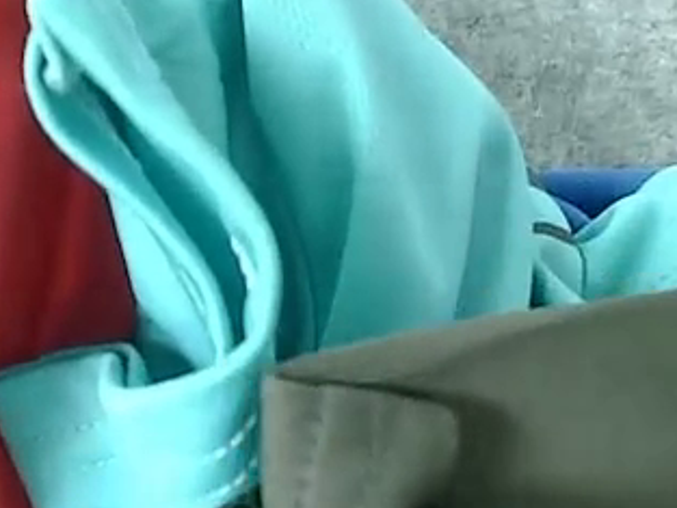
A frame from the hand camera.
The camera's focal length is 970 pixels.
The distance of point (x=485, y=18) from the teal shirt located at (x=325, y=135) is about 17.0 centimetres.
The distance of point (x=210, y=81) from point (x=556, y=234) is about 8.7 centimetres.
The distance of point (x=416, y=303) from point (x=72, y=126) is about 5.4 centimetres.
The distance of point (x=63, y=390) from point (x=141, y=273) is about 3.2 centimetres.
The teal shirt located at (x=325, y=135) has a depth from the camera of 13.5 centimetres.
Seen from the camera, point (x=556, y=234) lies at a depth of 19.1 centimetres.
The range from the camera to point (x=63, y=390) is 14.6 centimetres.
